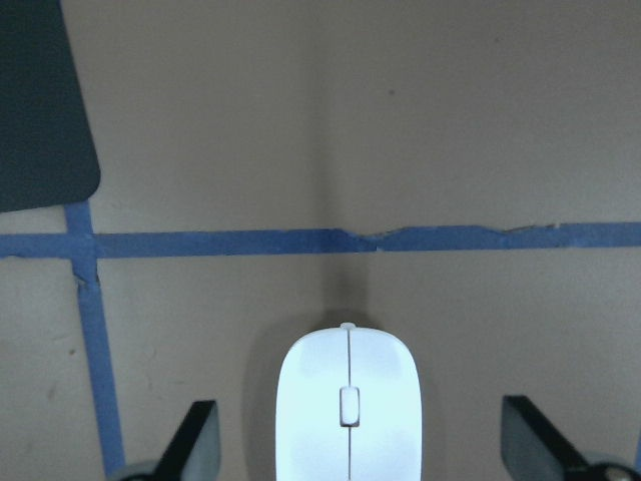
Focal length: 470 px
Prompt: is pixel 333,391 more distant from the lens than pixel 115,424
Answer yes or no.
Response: No.

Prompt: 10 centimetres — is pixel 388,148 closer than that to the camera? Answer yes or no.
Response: No.

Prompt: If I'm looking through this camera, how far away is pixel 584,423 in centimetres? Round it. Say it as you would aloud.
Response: Twenty centimetres.

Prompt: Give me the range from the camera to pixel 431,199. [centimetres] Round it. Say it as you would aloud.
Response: Eighteen centimetres.

